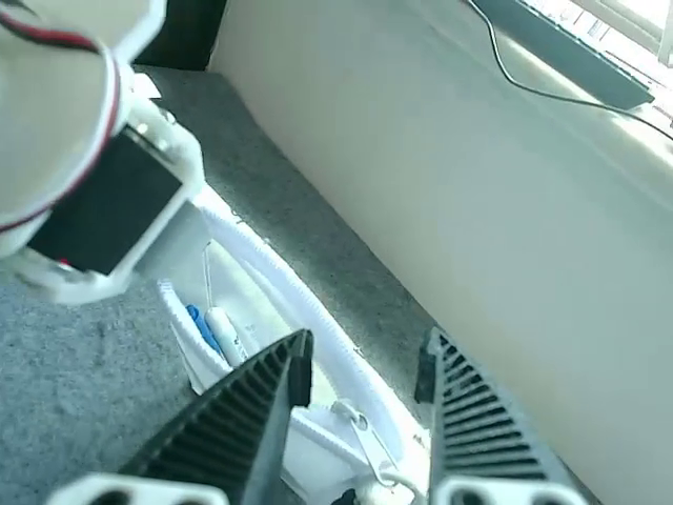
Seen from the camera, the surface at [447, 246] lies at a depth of 501 millimeters.
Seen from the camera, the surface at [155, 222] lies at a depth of 114 millimeters.
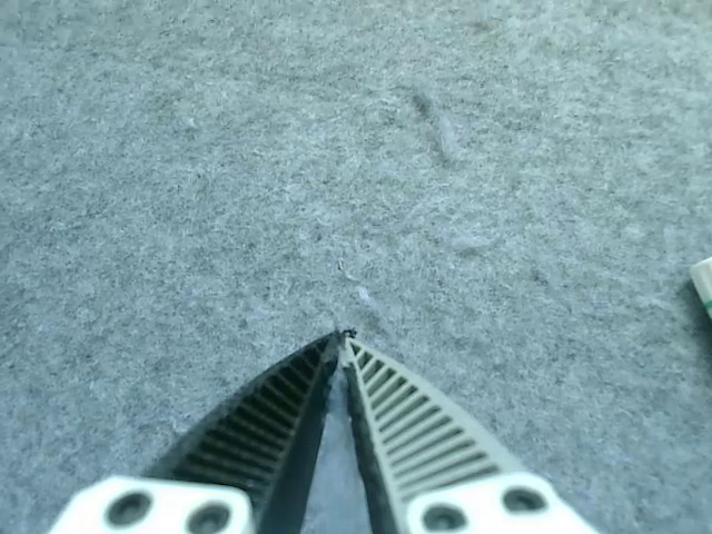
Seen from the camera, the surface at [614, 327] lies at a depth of 164 millimeters.
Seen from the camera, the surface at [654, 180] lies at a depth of 178 millimeters.
